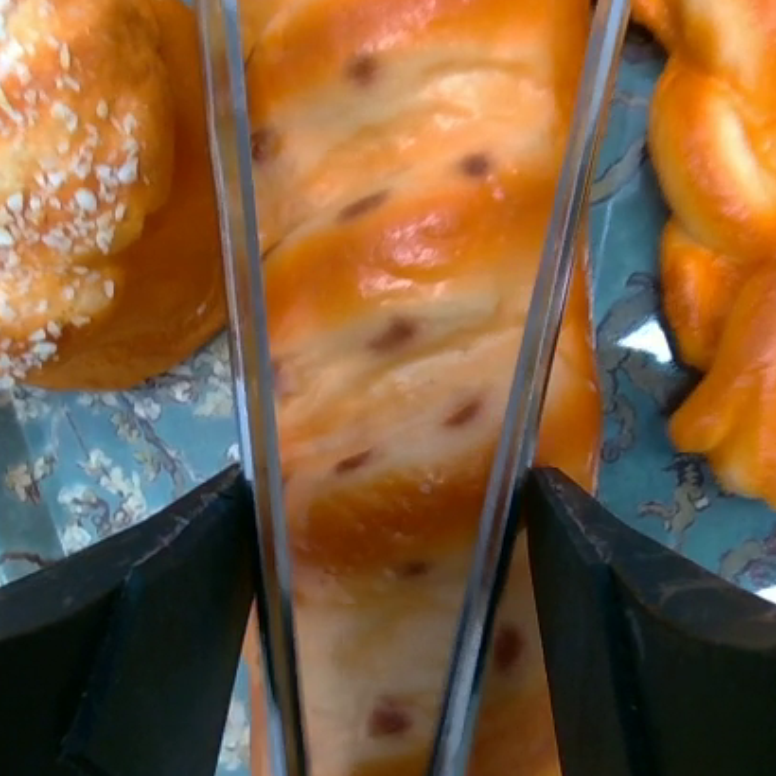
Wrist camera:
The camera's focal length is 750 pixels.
Relative to the orange pastry near column 23, row 229, does the gripper go away from or toward it when sliding slightly right in the camera's view?
A. toward
B. away from
-> B
If this photo were flipped top to bottom, which half would the part of the tray near column 65, row 468 appear in, right or left?
A. right
B. left
-> B
